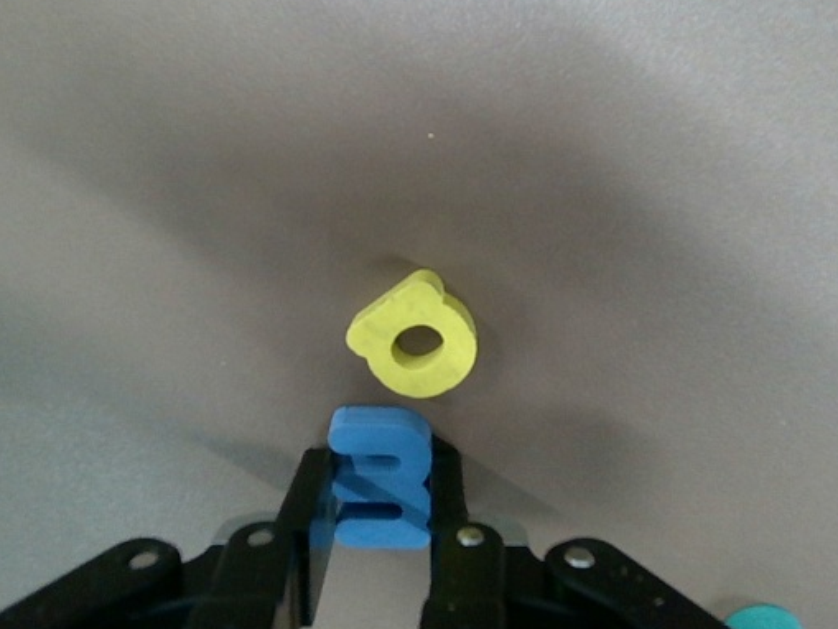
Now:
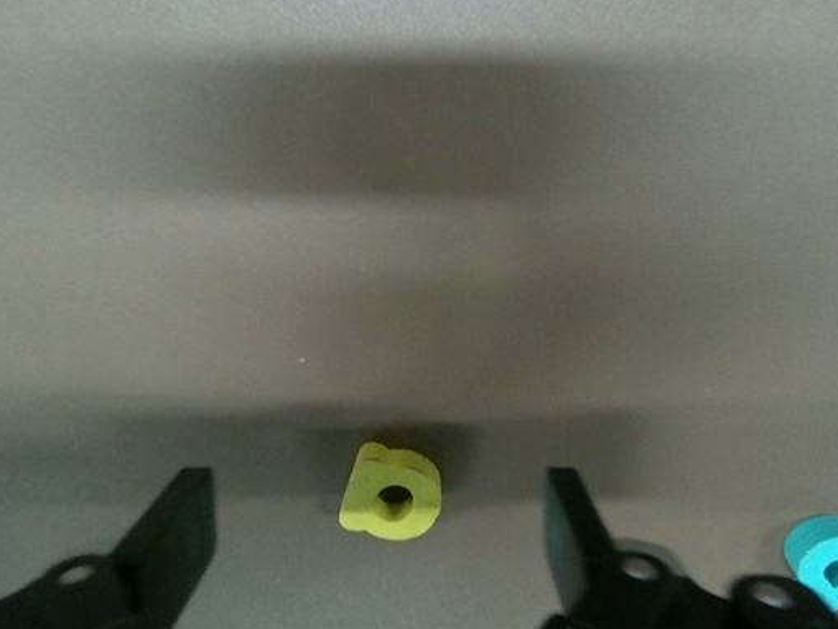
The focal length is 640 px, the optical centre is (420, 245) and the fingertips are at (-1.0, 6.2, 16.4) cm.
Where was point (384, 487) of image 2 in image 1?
[421, 323]
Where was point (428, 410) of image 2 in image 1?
[505, 267]
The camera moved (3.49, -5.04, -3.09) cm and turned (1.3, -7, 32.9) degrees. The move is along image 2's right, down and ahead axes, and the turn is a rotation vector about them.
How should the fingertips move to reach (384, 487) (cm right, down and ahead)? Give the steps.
Match in image 1: (421, 323)
Lens distortion: small
Without the rotation = (421, 323) rotated by (-1.3, 7, -32.9) degrees = (543, 303)
Shift in y = 303 − 487 = -184 px
Pixels from centre = 303 − 245 = 58 px
Depth = (focal length × move down − pixels from centre × move ahead) / shift = (640 × (-5.04) − 58 × (-3.09)) / (-184) = (-3225.6 − (-179.22)) / (-184) = -3046.38 / (-184) = 16.6 cm
Right of the camera = (x − centre x) × depth / focal length = (384 − 420) × 16.6 / 640 = -0.9 cm
Down from the camera = (y − centre y) × depth / focal length = (487 − 245) × 16.6 / 640 = 6.3 cm
From the fingertips = (right, down, depth) − fingertips = (-0.9, 6.3, 16.6) − (-1.0, 6.2, 16.4) = (0.1, 0.1, 0.2) cm
Would the fingertips close on that exact spot? yes
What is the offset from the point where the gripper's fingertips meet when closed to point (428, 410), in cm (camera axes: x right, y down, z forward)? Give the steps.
Match in image 1: (505, 267)
Lens distortion: small
Without the rotation = (505, 267) rotated by (-1.3, 7, -32.9) degrees = (584, 208)
Shift in y = 208 − 410 = -202 px
Pixels from centre = 208 − 245 = -37 px
Depth = (focal length × move down − pixels from centre × move ahead) / shift = (640 × (-5.04) − (-37) × (-3.09)) / (-202) = (-3225.6 − 114.33) / (-202) = -3339.93 / (-202) = 16.5 cm
Right of the camera = (x − centre x) × depth / focal length = (428 − 420) × 16.5 / 640 = 0.2 cm
Down from the camera = (y − centre y) × depth / focal length = (410 − 245) × 16.5 / 640 = 4.3 cm
From the fingertips = (right, down, depth) − fingertips = (0.2, 4.3, 16.5) − (-1.0, 6.2, 16.4) = (1.2, -1.9, 0.1) cm
Would the fingertips close on that exact spot? no
